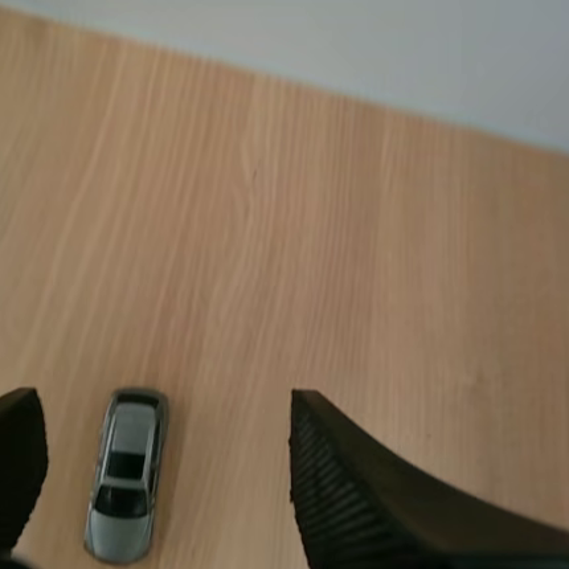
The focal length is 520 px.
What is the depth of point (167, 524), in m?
0.217
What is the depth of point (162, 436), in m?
0.214
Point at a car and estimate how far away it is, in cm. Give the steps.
Pixel: (121, 510)
Edges: (96, 471), (159, 480)
Apparent size = √((159 − 96)² + (480 − 471)²) = 64 px
Actual size ≈ 2.5 cm
Distance from the camera = focal length × actual size ÷ apparent size = 520 × 2.5 ÷ 64 = 20.3 cm
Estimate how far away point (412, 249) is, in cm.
28.9
